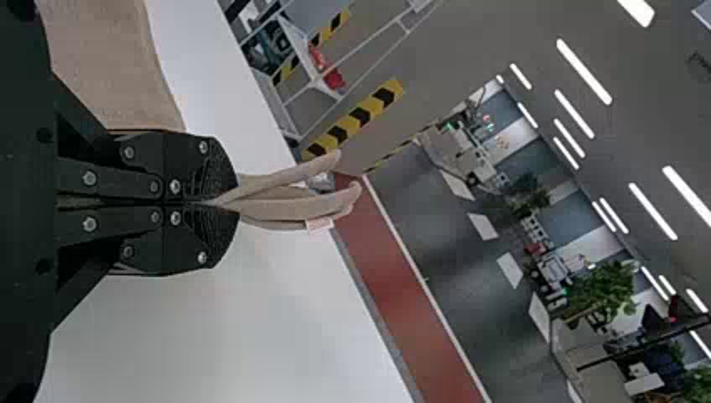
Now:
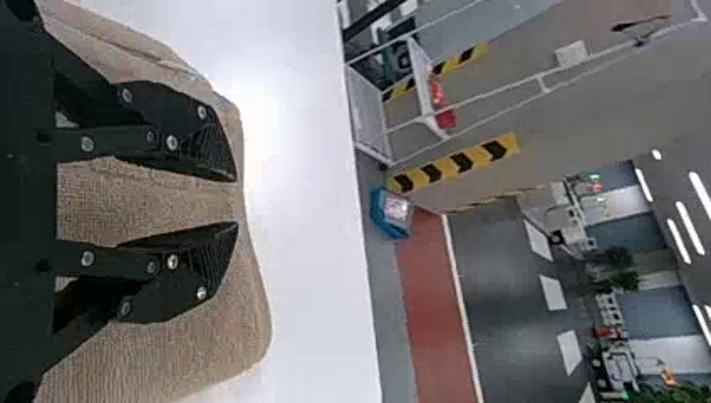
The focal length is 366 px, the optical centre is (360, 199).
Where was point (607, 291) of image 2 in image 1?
[528, 214]
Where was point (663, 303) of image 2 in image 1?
[570, 208]
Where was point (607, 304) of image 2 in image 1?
[531, 225]
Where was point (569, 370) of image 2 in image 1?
[514, 285]
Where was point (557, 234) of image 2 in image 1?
[471, 176]
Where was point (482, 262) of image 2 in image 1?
[412, 212]
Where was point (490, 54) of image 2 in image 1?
[354, 16]
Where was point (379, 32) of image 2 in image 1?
[251, 22]
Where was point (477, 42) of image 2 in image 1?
[340, 9]
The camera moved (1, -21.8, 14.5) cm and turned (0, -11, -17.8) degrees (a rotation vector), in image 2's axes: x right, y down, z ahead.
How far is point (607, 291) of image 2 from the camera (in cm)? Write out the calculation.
Match in image 1: (528, 214)
Lens distortion: small
Corrected for the turn = (528, 214) rotated by (0, 11, 17.8) degrees = (607, 284)
Parallax in y = 284 − 291 = -7 px, too small to triangulate
Depth ≈ 1123.4 cm
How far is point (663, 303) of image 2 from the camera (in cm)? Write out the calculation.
Match in image 1: (570, 208)
Lens distortion: small
Corrected for the turn = (570, 208) rotated by (0, 11, 17.8) degrees = (660, 294)
Parallax in y = 294 − 303 = -9 px, too small to triangulate
Depth ≈ 1062.8 cm
